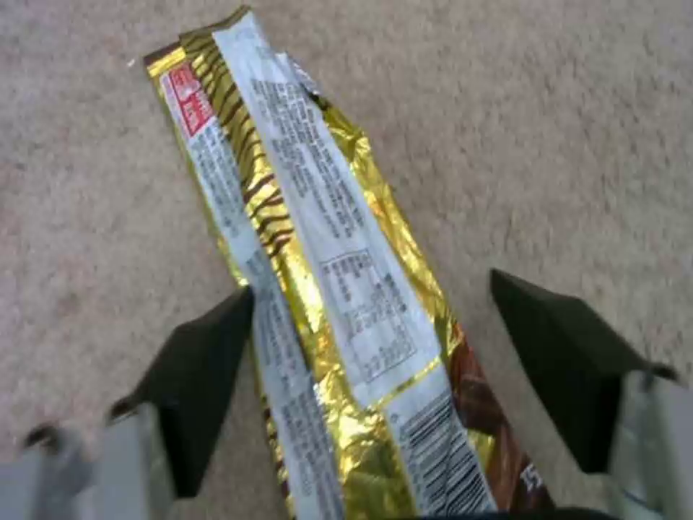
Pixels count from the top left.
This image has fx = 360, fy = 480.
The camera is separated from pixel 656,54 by 6.3 in.
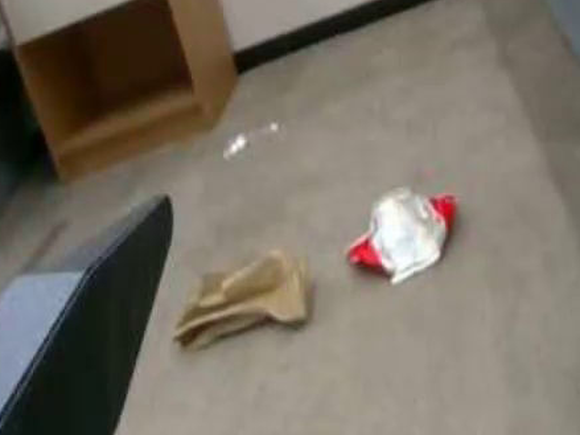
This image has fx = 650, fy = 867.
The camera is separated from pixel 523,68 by 46.0 in.
